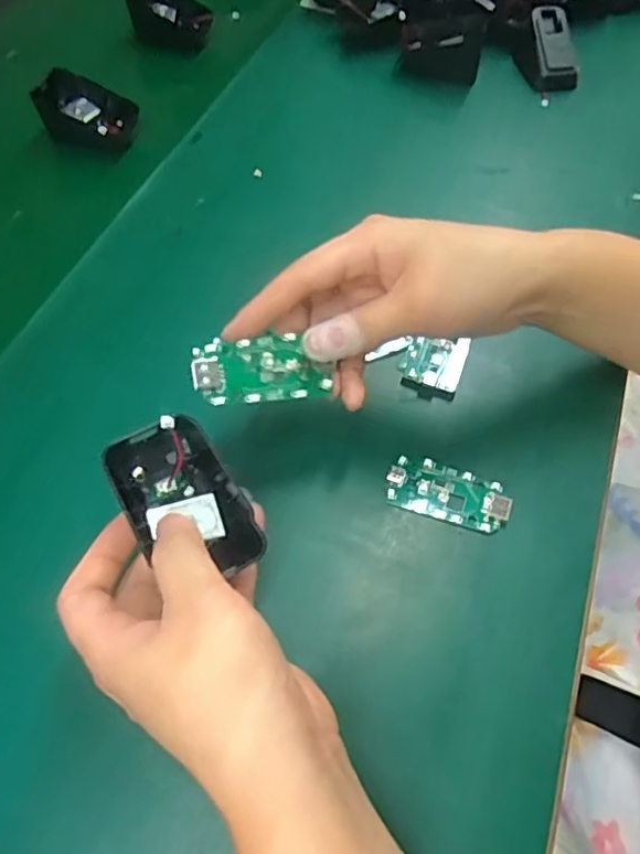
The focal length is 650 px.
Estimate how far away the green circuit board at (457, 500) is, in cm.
34.1
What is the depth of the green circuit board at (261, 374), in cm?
30.0
